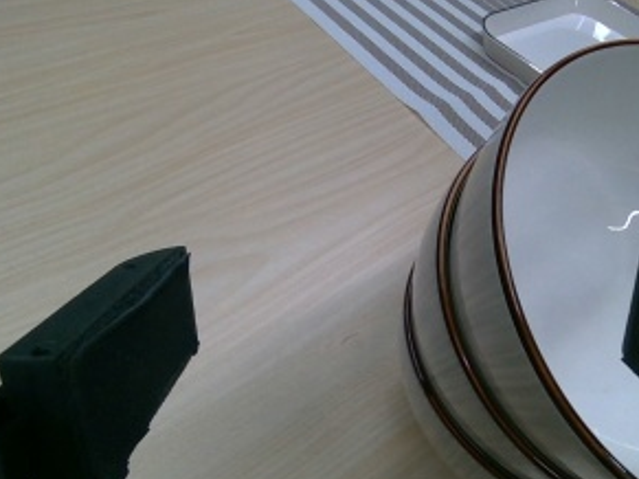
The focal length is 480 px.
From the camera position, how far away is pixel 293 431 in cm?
18.9

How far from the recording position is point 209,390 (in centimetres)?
19.9

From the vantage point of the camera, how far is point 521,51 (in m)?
0.37

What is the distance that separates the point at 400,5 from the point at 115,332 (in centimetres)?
41.3

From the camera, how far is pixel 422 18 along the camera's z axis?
0.40 metres

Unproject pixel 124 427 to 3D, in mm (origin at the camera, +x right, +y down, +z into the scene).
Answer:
(-29, 28, 73)

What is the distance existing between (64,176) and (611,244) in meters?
0.27

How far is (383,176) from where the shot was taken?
0.28 metres

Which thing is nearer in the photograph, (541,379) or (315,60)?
(541,379)

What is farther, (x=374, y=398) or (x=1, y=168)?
(x=1, y=168)

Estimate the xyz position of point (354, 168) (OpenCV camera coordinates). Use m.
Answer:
(0.021, -0.042, 0.282)

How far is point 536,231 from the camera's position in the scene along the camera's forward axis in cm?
15.1

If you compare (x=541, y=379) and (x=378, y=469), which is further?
(x=378, y=469)

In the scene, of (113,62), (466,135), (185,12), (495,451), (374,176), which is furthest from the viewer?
(185,12)

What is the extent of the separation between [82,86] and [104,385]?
0.30 metres

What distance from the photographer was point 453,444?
0.13 m

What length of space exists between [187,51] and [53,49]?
8.8 cm

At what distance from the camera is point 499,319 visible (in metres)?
0.09

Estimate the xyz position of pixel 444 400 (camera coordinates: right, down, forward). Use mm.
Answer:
(35, 45, 130)

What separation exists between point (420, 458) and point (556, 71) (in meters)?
0.15

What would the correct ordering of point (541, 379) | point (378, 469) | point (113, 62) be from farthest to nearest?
1. point (113, 62)
2. point (378, 469)
3. point (541, 379)

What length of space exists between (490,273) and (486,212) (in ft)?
0.04

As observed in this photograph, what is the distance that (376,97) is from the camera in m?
0.33
